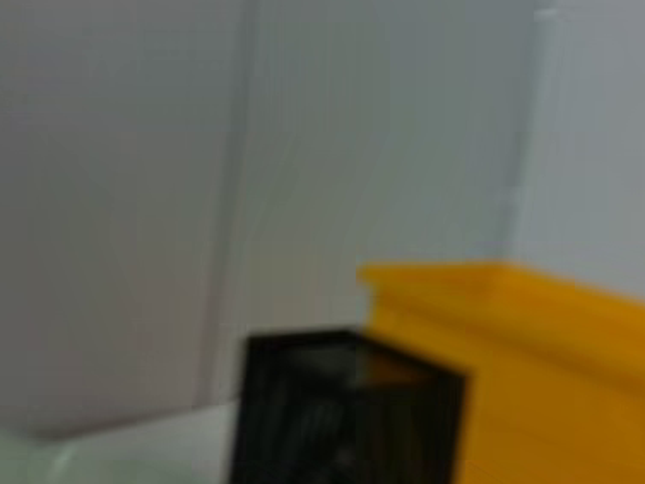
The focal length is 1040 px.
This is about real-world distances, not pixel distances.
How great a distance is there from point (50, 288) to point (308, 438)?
0.699ft

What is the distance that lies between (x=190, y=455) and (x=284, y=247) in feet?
0.603

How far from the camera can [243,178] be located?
68.1cm

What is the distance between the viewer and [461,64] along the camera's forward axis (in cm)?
89.4

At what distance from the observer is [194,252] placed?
0.654 meters

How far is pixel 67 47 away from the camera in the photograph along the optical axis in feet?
1.776

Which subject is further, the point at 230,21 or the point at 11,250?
the point at 230,21

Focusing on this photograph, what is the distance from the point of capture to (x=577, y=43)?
0.952 meters

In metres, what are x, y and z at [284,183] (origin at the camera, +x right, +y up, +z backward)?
(-0.026, 0.040, -0.719)

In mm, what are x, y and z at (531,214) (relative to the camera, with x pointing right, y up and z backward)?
(192, 26, -985)

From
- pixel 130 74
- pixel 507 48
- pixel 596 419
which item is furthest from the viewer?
pixel 507 48

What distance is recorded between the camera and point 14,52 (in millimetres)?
515

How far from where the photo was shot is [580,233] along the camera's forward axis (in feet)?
3.163

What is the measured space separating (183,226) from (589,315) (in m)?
0.252

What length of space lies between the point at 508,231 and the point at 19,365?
0.556m

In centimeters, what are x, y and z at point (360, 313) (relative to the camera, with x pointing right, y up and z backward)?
(3.0, -5.7, -83.3)

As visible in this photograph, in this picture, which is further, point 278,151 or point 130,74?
point 278,151

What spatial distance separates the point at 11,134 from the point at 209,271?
18.5 cm

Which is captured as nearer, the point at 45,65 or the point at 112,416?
the point at 45,65

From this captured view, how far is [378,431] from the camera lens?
42.5 cm

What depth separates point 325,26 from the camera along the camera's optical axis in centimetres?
72.5

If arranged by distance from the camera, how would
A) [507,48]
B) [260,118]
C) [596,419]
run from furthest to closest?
[507,48]
[260,118]
[596,419]

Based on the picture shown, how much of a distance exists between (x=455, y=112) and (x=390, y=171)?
10.4 centimetres
